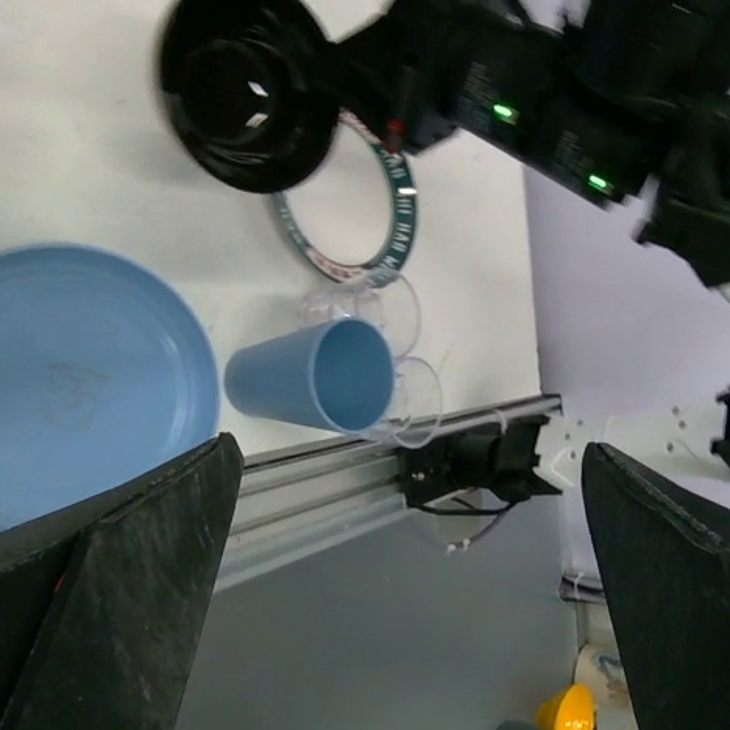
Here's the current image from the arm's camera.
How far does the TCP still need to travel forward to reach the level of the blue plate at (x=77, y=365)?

Approx. 0.187m.

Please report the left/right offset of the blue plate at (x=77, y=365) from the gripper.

Best guess: 0.242m left.

